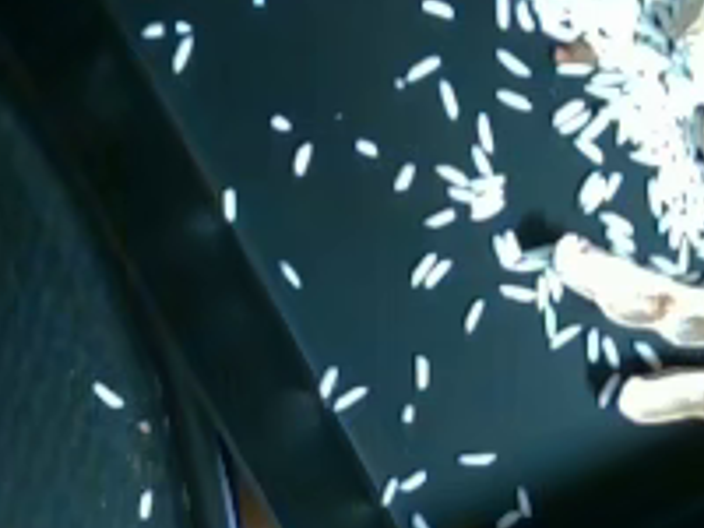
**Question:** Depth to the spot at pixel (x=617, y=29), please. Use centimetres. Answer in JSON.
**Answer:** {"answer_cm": 21.1}

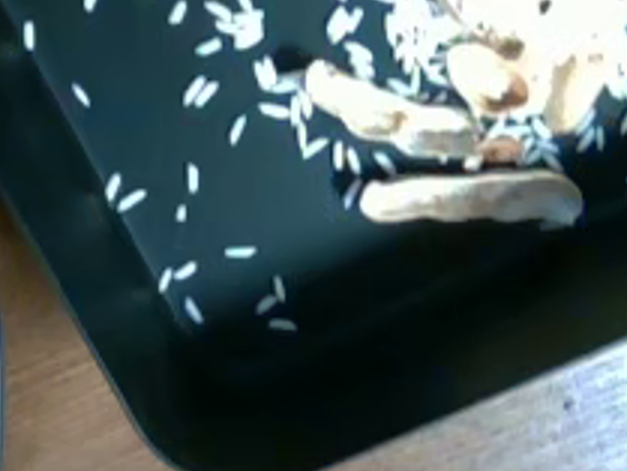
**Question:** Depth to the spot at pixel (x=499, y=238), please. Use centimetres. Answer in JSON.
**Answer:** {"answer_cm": 23.3}

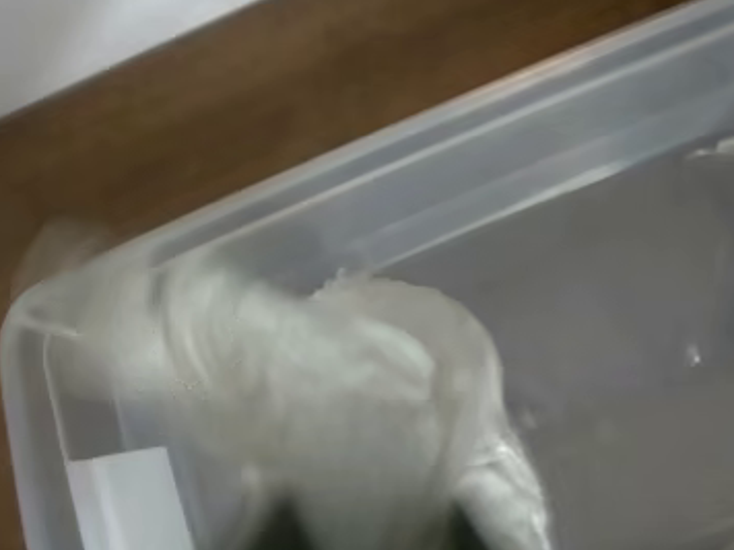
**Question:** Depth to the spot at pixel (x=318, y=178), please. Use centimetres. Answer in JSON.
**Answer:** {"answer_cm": 20.8}

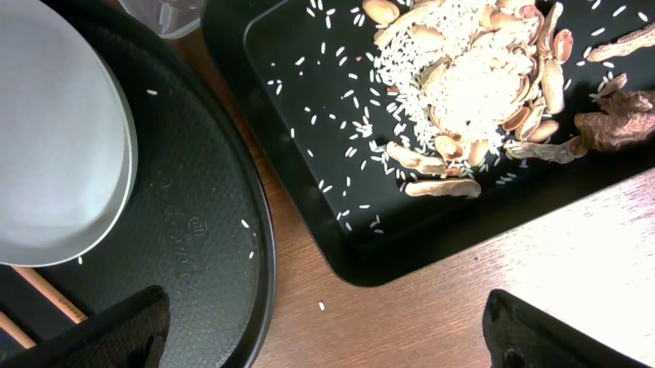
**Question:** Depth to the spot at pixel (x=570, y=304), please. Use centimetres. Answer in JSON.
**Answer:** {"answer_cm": 23.4}

